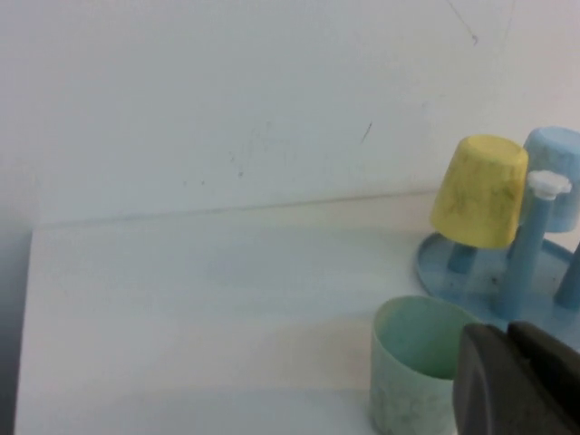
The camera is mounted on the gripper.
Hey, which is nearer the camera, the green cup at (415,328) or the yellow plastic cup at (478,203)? The green cup.
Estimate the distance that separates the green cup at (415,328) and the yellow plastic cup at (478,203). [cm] About 14.3 centimeters.
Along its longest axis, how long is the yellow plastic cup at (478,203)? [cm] About 9.6 centimeters.
